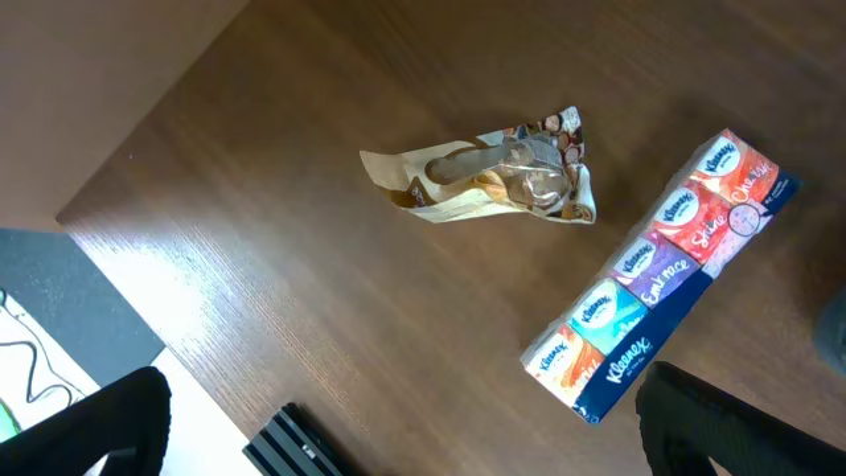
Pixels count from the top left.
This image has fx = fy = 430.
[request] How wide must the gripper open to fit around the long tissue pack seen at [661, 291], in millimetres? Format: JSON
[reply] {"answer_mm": 70}
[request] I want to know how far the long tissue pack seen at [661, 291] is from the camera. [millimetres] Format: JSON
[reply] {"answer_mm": 350}
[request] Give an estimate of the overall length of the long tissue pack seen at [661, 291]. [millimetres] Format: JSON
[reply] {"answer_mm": 264}
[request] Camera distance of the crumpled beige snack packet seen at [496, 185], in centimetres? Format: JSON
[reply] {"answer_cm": 38.3}
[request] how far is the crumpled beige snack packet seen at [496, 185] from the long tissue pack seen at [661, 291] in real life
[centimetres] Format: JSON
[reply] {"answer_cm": 16.2}
